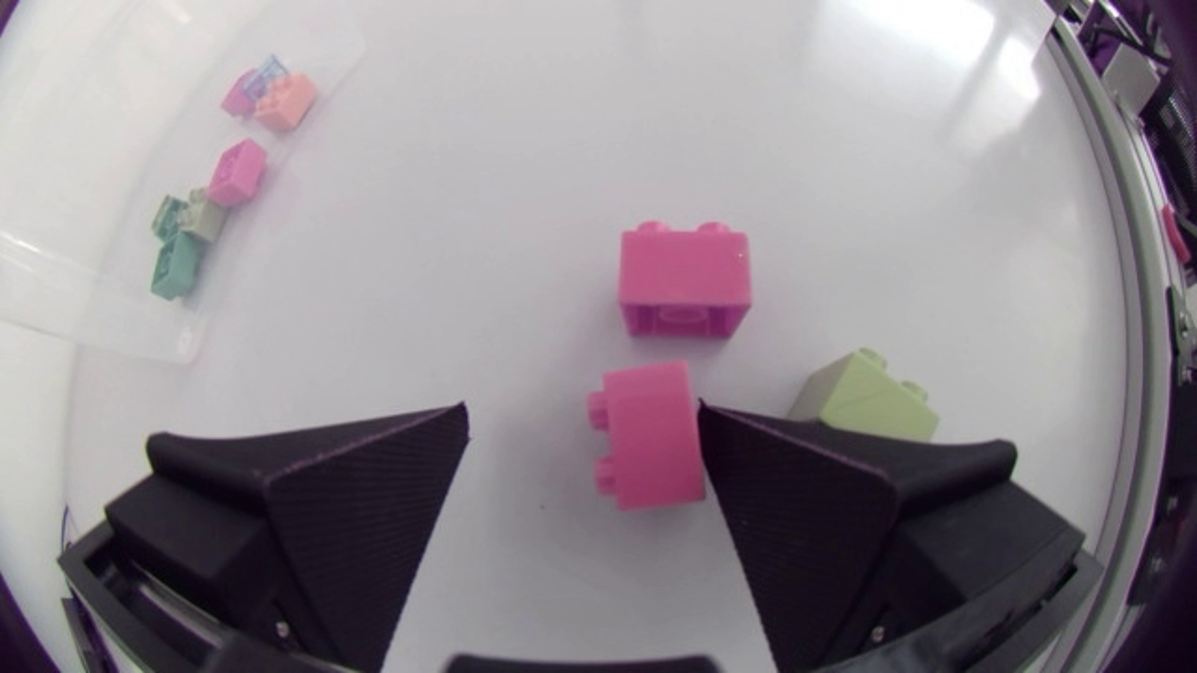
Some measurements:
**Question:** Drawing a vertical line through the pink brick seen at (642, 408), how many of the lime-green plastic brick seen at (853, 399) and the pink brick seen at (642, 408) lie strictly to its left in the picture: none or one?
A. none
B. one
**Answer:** A

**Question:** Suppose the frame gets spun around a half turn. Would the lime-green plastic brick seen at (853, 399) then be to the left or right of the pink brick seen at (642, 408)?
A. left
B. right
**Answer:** A

